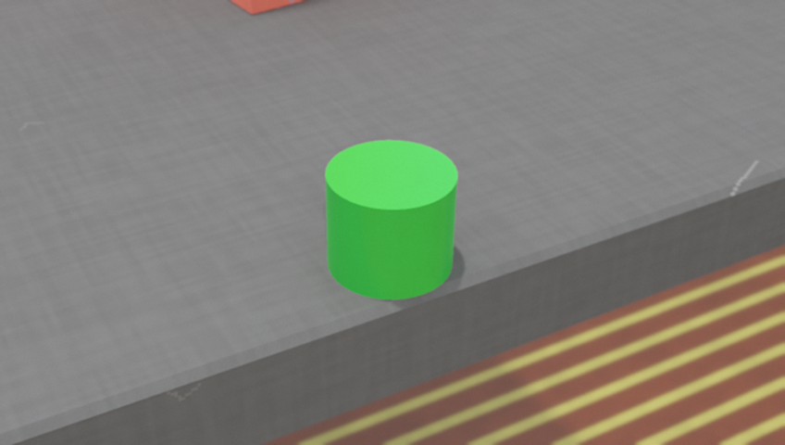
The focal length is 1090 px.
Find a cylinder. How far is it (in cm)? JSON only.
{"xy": [391, 219], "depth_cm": 24.4}
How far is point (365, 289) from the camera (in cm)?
25.7
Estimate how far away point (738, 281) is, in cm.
162.7
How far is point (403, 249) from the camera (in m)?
0.249
